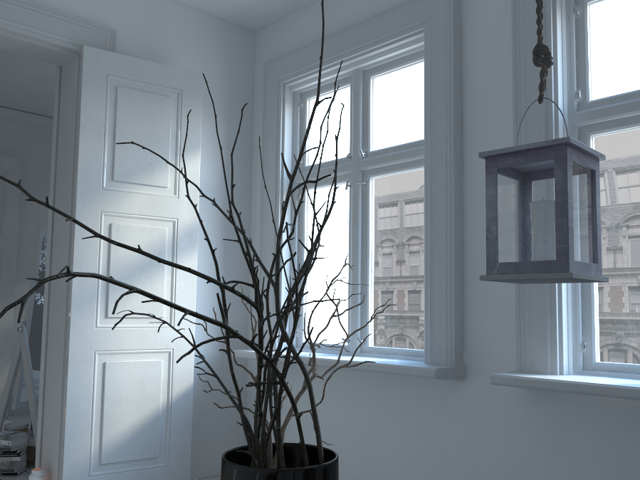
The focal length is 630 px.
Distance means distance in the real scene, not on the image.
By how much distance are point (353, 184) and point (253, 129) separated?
993 mm

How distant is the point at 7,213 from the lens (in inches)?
227

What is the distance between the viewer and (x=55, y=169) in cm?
351

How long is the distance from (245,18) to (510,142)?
206 cm

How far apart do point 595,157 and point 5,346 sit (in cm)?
552

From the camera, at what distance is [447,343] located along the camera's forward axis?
9.21ft

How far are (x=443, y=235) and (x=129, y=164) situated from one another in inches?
67.4

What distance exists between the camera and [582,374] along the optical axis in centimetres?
245

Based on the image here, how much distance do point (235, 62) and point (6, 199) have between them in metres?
2.96

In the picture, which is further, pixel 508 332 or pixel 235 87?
pixel 235 87

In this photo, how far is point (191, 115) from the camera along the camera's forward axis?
3.63 m

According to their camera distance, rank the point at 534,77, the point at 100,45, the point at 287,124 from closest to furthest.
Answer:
the point at 534,77, the point at 100,45, the point at 287,124

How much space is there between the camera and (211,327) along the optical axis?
3.80 m

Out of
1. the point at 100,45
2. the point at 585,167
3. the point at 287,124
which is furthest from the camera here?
the point at 287,124

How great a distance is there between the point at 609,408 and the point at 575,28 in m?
1.54

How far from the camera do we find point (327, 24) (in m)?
3.68

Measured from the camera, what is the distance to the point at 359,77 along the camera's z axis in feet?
11.5

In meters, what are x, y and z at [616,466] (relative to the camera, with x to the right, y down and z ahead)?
(1.09, 0.84, 2.29)

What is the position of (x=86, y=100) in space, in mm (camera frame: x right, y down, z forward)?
(-1210, -724, 3308)

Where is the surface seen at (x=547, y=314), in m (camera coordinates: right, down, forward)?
(0.90, 0.29, 2.47)

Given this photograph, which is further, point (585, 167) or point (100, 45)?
point (100, 45)

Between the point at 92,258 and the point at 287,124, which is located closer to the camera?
the point at 92,258

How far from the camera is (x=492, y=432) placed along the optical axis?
2674 millimetres
